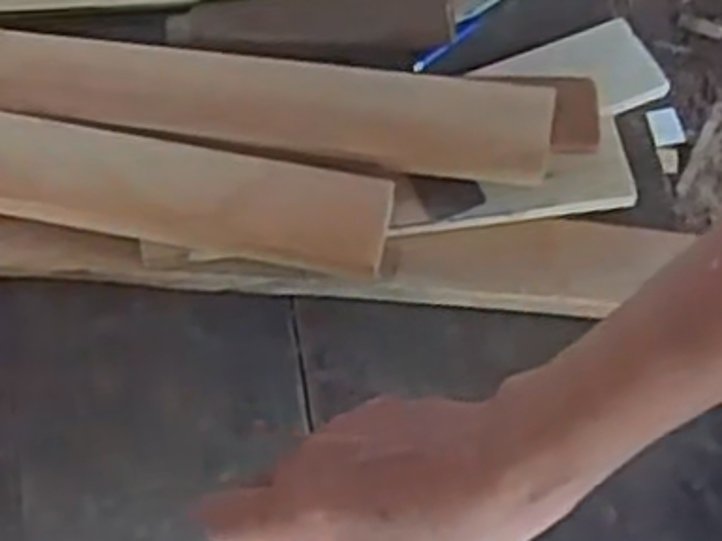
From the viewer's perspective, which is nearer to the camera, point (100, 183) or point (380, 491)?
point (380, 491)

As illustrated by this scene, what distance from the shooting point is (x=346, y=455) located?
0.451m

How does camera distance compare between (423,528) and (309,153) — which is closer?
(423,528)

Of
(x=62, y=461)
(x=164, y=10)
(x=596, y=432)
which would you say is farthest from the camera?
(x=164, y=10)

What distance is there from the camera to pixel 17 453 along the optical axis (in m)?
0.546

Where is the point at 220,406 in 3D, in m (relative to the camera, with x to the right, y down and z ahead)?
(-0.063, 0.062, 0.563)

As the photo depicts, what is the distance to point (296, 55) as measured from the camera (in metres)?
0.589

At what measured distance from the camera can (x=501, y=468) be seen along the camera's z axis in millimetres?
438

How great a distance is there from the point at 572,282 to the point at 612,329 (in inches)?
5.59

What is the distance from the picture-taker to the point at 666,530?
552 millimetres

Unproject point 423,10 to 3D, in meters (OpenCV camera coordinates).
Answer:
(0.031, -0.126, 0.596)

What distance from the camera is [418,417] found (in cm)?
46.1

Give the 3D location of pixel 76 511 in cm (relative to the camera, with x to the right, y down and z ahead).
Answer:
(-12.2, 10.4, 53.6)

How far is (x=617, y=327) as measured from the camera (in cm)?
44.0

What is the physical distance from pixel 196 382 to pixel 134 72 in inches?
5.88

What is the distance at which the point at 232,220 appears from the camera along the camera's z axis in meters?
0.554

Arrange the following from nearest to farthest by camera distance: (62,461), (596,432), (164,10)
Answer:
(596,432) → (62,461) → (164,10)

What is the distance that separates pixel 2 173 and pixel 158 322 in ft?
0.315

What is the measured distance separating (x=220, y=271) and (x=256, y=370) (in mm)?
49

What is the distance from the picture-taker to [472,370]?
587 mm

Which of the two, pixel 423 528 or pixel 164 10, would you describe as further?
pixel 164 10

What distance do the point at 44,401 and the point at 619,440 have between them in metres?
0.266

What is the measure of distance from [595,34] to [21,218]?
310 mm
